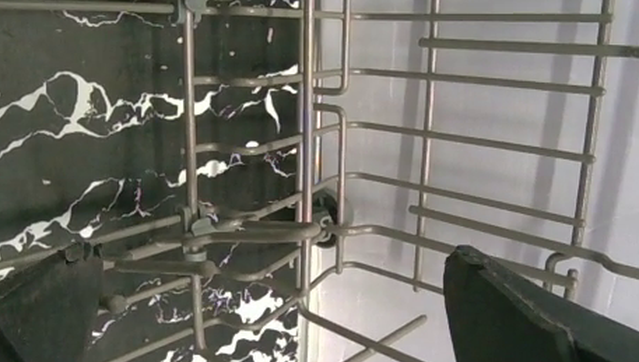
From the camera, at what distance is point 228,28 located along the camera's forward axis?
0.289 meters

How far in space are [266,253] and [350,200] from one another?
0.058 m

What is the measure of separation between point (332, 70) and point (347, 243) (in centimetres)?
10.1

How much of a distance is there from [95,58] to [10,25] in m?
0.035

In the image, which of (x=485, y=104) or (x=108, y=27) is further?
(x=485, y=104)

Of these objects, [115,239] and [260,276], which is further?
[260,276]

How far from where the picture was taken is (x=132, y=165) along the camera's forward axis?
0.266 metres

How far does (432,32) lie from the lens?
0.302 m

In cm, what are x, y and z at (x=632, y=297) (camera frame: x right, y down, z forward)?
(13.7, 5.1, 26.8)

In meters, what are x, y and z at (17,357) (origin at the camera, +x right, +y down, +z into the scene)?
(-0.052, 0.030, 0.101)

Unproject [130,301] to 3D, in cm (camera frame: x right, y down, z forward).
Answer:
(-8.5, 5.4, 27.0)

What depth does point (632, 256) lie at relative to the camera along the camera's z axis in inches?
10.50

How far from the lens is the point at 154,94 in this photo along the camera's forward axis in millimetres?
267

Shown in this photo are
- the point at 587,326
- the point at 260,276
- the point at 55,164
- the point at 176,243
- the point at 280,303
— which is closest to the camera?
the point at 587,326

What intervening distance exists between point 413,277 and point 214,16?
17.3cm

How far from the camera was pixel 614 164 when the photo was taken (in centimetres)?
26.7

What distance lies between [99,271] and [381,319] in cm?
23.7

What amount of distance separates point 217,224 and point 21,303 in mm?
175

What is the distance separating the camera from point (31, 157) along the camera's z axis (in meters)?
0.232

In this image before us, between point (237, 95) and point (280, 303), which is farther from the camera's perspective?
point (280, 303)

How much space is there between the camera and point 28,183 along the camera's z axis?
0.233 metres

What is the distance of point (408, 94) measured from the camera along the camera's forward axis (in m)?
0.318

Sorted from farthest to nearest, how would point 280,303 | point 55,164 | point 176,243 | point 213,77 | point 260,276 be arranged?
point 280,303
point 260,276
point 213,77
point 176,243
point 55,164
